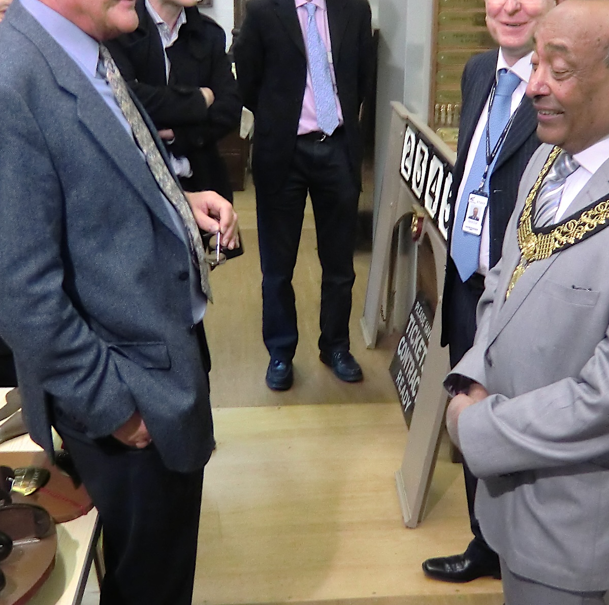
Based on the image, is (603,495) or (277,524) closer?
(603,495)

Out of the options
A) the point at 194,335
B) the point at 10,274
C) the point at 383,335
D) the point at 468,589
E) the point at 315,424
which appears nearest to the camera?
the point at 10,274

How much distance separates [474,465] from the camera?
1667 mm

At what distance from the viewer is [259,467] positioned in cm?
333

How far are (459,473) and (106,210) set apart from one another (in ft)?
7.18

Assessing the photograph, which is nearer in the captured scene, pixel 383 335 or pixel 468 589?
pixel 468 589

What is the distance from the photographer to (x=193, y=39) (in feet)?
10.2

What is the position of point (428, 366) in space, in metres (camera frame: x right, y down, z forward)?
(0.41, 0.21, 2.99)

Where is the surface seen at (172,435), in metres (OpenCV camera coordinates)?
(-0.24, 0.24, 1.61)

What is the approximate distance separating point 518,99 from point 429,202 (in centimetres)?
94

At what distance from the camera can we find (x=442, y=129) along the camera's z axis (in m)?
3.51

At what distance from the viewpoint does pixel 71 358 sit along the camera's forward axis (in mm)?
1477

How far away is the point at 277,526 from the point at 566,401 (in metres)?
1.68

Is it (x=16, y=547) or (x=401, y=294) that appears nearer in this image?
(x=16, y=547)

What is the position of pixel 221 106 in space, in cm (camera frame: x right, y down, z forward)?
(-30, -70, 313)

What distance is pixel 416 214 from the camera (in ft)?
11.6

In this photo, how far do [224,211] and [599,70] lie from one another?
2.83 feet

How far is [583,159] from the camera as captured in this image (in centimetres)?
156

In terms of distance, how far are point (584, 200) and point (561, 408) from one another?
1.16ft

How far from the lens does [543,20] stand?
153 cm

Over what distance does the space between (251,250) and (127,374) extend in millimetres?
4252

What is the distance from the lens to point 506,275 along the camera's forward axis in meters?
1.78

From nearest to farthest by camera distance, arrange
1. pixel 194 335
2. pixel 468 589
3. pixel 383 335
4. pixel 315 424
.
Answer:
pixel 194 335
pixel 468 589
pixel 315 424
pixel 383 335
